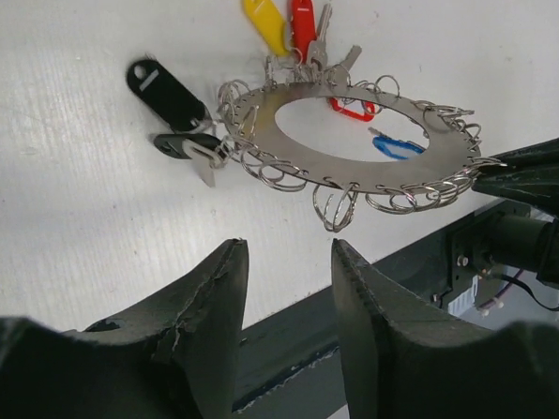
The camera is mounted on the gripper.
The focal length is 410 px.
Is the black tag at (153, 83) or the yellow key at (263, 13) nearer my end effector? The closer one is the black tag.
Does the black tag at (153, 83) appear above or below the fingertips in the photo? The black tag at (153, 83) appears above the fingertips in the photo.
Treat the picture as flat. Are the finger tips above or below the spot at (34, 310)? The finger tips appear above the spot at (34, 310) in the picture.
